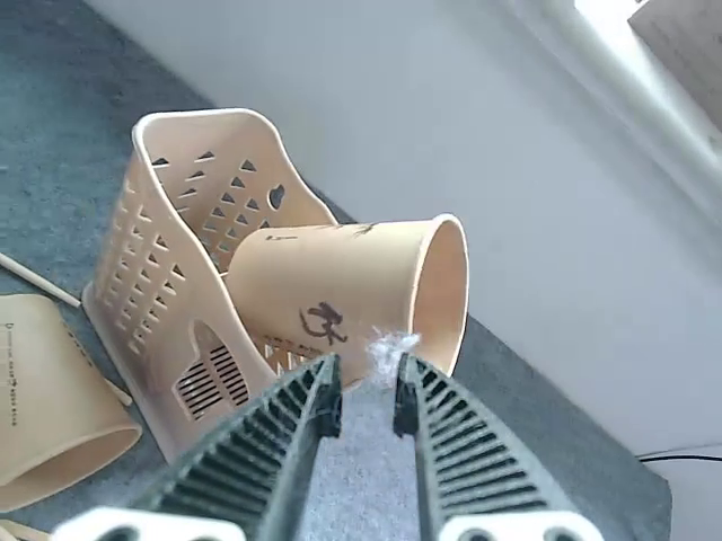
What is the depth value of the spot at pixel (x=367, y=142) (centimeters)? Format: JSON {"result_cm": 45.3}
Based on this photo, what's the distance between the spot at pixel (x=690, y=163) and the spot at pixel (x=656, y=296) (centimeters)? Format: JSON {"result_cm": 14.5}
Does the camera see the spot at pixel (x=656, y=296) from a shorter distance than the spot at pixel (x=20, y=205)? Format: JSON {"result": false}
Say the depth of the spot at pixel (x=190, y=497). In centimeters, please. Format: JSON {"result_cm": 8.1}
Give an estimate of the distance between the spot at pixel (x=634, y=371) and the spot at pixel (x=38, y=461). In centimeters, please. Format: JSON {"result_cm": 50.5}
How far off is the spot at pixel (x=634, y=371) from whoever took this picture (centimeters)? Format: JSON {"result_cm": 51.6}
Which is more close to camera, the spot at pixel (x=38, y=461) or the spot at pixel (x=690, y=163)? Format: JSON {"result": "spot at pixel (x=38, y=461)"}
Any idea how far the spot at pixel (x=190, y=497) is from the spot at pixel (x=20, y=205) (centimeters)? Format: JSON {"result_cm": 33.2}
